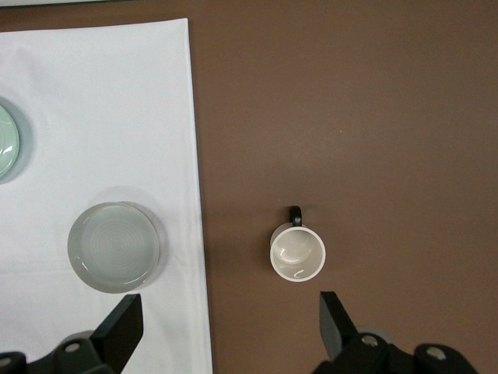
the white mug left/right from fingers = Right 4 in
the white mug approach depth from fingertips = 16 in
